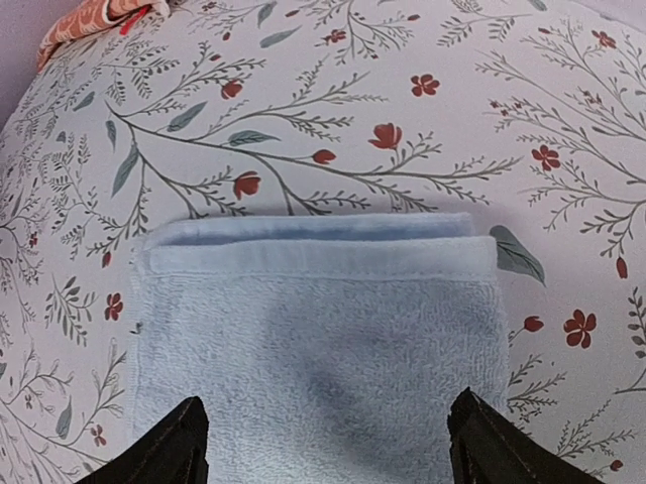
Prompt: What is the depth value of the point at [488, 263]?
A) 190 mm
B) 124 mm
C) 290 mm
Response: B) 124 mm

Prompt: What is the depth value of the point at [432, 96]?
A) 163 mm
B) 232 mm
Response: A) 163 mm

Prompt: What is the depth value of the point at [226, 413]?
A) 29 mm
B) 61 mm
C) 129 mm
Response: C) 129 mm

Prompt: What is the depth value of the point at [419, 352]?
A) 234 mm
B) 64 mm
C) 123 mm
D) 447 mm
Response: C) 123 mm

